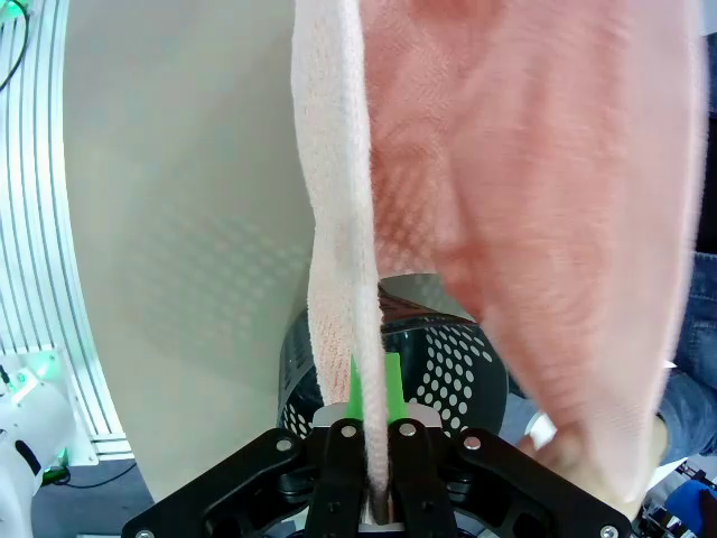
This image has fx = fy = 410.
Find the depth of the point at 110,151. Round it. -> 0.40 m, roughly.
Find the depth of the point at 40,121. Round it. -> 0.47 m, roughly.
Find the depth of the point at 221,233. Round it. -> 0.47 m, roughly.
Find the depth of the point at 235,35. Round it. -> 0.42 m, roughly.
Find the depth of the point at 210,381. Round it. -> 0.50 m, roughly.
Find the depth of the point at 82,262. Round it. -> 0.42 m, roughly.
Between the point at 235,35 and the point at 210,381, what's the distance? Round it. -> About 0.44 m apart.
